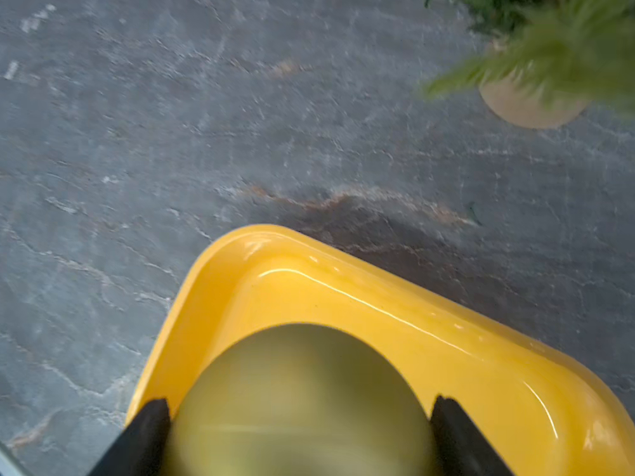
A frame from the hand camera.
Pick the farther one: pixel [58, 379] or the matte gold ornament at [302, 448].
pixel [58, 379]
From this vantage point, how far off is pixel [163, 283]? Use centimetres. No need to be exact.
33cm
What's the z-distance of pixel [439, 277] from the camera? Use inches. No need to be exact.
12in
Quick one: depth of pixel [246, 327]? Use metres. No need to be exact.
0.31m
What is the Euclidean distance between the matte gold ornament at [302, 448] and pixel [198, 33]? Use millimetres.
364mm
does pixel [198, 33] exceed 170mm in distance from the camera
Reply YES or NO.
YES
